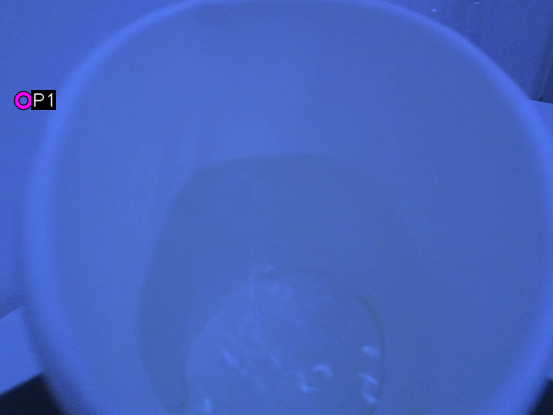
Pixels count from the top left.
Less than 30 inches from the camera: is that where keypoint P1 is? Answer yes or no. yes
